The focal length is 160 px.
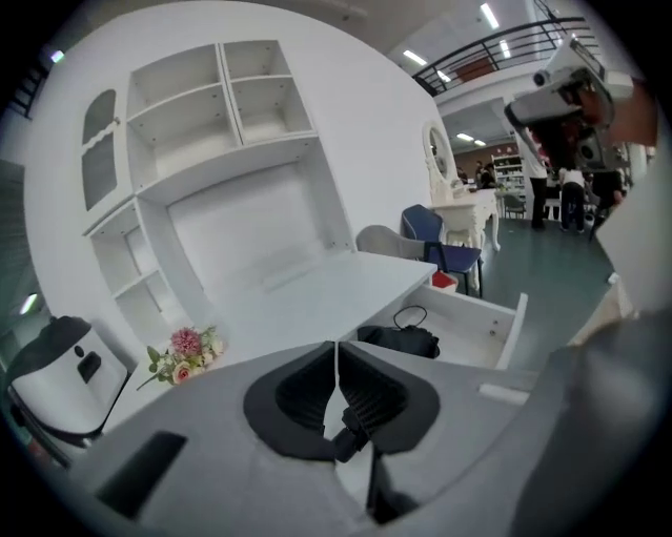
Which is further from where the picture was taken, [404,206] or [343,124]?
[404,206]

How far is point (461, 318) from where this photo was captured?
0.320 meters

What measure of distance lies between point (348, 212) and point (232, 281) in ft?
2.428

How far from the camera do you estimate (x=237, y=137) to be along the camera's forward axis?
38.9cm

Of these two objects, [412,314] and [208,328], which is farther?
[412,314]

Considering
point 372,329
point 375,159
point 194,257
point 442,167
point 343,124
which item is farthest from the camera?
point 442,167

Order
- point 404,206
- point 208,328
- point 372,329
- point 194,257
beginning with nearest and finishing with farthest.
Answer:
point 372,329 → point 208,328 → point 194,257 → point 404,206

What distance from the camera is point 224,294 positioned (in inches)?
26.38

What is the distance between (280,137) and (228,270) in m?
0.618

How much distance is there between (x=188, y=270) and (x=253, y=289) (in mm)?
314

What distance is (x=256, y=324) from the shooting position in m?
0.387

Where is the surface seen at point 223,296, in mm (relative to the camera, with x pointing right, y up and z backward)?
(-539, -139, -664)

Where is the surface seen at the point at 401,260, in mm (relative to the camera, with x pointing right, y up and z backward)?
(207, 26, -481)

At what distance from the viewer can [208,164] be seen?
0.394m

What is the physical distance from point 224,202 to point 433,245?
116.4 cm

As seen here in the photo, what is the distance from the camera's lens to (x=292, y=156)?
632 millimetres

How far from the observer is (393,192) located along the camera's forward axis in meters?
1.077

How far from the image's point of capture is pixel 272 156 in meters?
0.555

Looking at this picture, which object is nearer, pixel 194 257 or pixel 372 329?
pixel 372 329

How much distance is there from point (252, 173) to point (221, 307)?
0.628m

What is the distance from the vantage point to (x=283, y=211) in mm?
747

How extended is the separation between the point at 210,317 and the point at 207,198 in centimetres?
52.7

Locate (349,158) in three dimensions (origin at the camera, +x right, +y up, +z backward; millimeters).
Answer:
(85, 689, -865)
